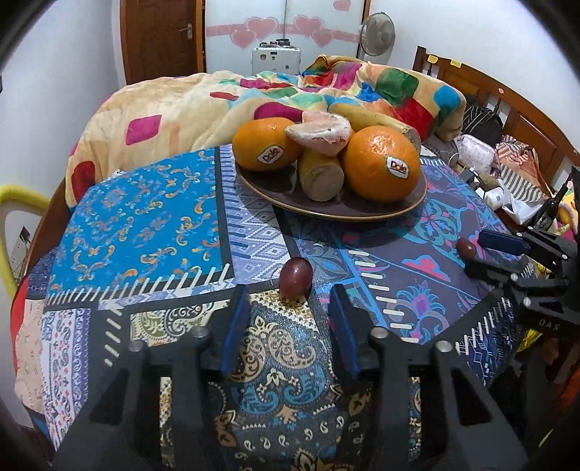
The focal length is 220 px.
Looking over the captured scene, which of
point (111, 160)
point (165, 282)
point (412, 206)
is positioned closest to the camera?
point (165, 282)

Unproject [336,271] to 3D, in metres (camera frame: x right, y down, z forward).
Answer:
(0.030, 0.025, 0.144)

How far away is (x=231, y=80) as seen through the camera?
2.286ft

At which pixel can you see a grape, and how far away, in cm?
[295, 278], 12.3 cm

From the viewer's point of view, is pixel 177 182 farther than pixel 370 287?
Yes

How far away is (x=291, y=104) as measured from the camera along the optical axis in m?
0.49

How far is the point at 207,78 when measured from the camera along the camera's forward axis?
67.8cm

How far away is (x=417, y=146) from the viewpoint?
185 mm

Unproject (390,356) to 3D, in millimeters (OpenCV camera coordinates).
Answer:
(33, 41, 61)

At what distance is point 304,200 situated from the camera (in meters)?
0.18

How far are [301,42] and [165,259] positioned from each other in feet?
7.07

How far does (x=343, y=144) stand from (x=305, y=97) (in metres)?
0.47

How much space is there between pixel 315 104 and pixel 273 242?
47.1 cm

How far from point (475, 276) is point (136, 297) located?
10.17 inches

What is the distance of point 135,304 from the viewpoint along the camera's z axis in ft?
0.39

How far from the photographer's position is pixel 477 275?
0.13m

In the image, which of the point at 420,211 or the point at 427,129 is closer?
the point at 420,211

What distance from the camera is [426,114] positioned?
1.617 feet
